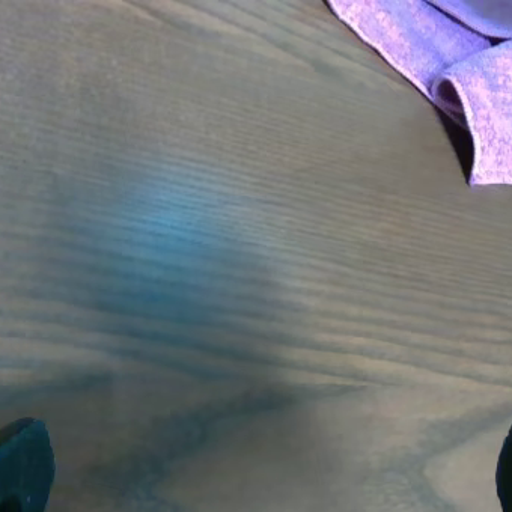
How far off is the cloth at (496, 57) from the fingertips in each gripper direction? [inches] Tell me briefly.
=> Estimate: 5.9 inches right, 2.3 inches up and 11.1 inches forward.
